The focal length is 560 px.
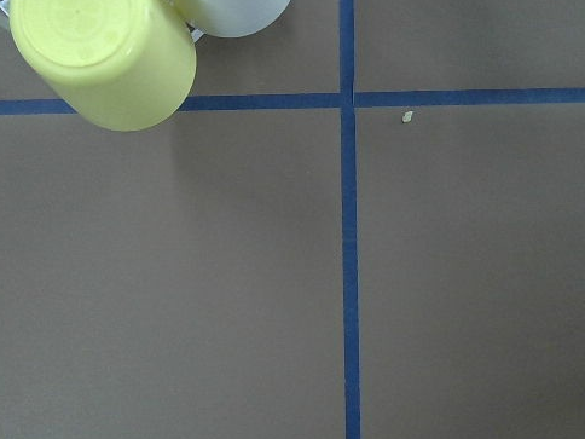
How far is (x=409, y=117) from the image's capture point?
1.227ft

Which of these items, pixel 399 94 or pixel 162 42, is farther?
pixel 399 94

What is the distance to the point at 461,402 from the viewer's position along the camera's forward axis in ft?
1.251

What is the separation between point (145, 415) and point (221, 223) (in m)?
0.138

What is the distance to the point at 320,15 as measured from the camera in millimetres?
371

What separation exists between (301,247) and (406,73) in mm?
134

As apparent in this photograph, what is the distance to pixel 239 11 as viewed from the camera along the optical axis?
10.30 inches

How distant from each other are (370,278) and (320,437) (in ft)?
0.361

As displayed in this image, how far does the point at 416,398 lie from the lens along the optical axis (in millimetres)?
380

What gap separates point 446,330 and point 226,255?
0.153 meters

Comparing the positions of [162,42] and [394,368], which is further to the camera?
[394,368]

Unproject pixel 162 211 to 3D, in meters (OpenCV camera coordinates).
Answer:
(-0.087, -0.006, 0.371)

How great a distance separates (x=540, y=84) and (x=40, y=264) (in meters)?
0.352

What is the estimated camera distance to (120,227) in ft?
1.215

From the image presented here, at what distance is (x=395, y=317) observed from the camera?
0.378 metres

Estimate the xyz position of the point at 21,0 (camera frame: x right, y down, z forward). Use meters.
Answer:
(-0.105, -0.085, 0.210)

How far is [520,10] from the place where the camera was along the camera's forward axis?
375 millimetres

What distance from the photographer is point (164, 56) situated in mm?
240

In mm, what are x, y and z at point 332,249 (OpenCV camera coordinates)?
(27, 20, 375)

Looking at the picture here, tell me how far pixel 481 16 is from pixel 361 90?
92 mm
